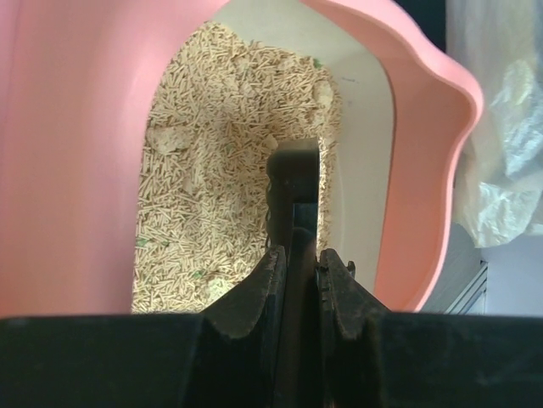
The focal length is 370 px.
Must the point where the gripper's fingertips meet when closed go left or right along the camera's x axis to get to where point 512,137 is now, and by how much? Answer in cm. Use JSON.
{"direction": "right", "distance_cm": 14.2}

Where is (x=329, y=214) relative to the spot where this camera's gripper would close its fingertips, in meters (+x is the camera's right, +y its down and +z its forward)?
(0.045, -0.009, 0.199)

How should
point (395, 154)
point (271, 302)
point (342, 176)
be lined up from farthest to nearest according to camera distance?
point (342, 176), point (395, 154), point (271, 302)

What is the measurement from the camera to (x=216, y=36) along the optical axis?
25.0 cm

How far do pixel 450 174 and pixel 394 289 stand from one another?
0.104m

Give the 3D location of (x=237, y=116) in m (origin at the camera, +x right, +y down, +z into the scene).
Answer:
(-0.023, -0.063, 0.270)

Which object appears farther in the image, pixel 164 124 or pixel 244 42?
pixel 244 42

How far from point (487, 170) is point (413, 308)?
114 mm

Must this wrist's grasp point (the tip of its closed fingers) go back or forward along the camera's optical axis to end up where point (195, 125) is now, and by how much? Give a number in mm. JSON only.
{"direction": "forward", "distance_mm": 101}

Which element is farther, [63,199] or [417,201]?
[417,201]

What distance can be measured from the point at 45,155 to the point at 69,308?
45 mm

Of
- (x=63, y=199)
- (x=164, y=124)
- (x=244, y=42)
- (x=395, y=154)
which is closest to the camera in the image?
(x=63, y=199)

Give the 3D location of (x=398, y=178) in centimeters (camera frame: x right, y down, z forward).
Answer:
(10.6, -2.2, 29.7)

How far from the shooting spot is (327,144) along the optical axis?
1.075ft

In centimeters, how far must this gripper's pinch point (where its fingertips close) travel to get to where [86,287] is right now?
7.6

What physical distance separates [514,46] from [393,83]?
0.090m

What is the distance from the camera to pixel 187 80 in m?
0.242

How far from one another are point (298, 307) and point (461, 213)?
223mm

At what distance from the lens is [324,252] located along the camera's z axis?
127mm

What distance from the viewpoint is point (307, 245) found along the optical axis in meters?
0.154

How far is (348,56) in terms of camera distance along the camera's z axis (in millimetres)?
281

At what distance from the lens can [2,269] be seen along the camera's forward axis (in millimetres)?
137

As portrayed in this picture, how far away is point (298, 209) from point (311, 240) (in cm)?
2.1

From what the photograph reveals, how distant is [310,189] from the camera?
0.569ft

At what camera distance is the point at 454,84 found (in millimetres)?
209

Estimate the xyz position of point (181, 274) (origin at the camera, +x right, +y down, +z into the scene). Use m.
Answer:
(-0.063, 0.050, 0.266)

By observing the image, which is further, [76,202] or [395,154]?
[395,154]
